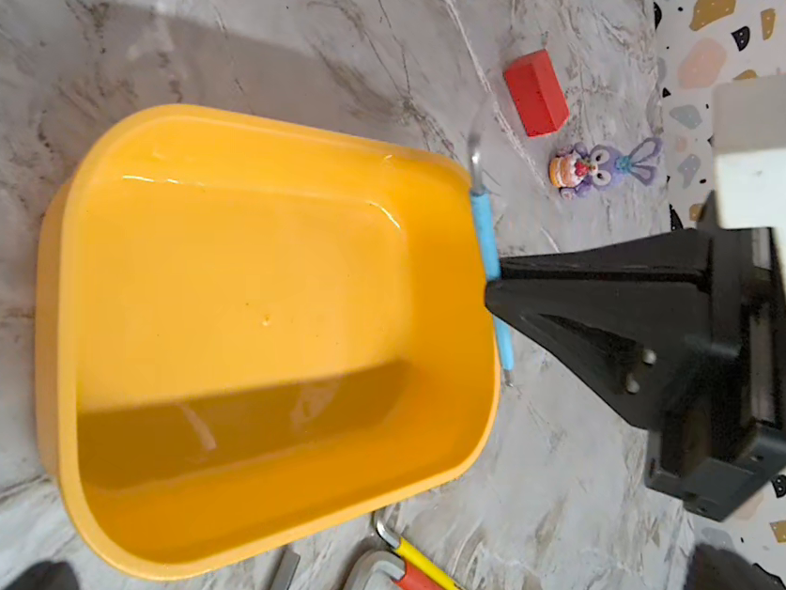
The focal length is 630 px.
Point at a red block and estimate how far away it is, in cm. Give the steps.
Location: (536, 91)
Edges: (523, 57), (552, 132)
Size in the image = sqrt((552 - 523)**2 + (132 - 57)**2) = 80 px
Physical size ~ 6.1 cm
Distance from the camera = focal length * physical size / size in the image = 630 * 6.1 / 80 = 48.0 cm
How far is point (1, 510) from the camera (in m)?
0.24
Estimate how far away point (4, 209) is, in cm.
25.0
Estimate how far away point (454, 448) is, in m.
0.36
